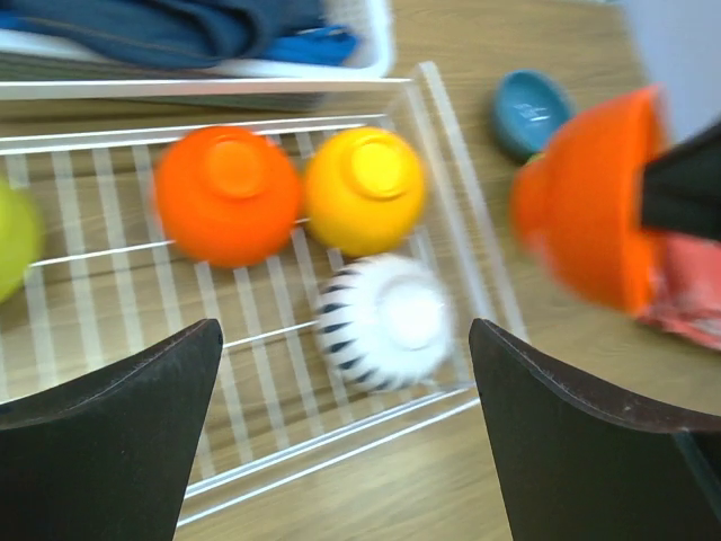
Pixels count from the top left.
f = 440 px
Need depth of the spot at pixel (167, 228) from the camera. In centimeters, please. Approx. 31.4 centimeters
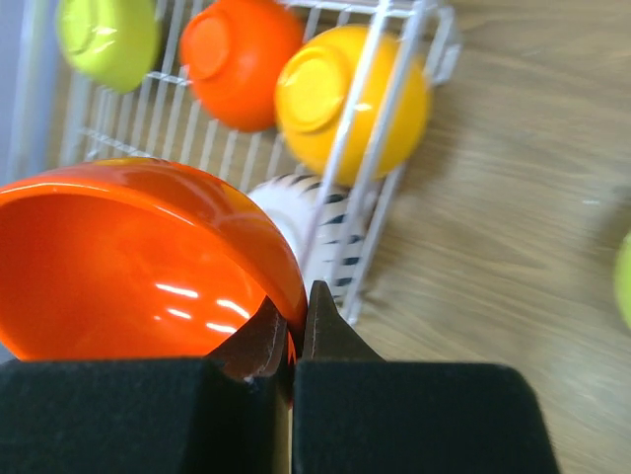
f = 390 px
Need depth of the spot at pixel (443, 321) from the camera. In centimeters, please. Approx. 32.1 centimeters
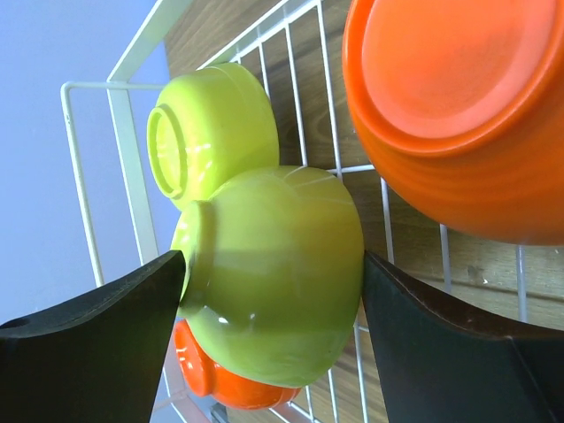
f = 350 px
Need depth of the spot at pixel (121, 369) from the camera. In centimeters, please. Approx. 9.5 centimeters
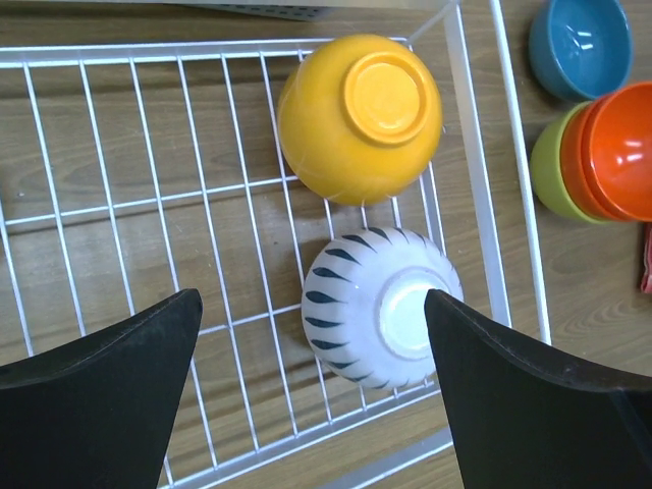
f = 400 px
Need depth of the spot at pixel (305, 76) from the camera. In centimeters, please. Approx. 23.4 centimeters
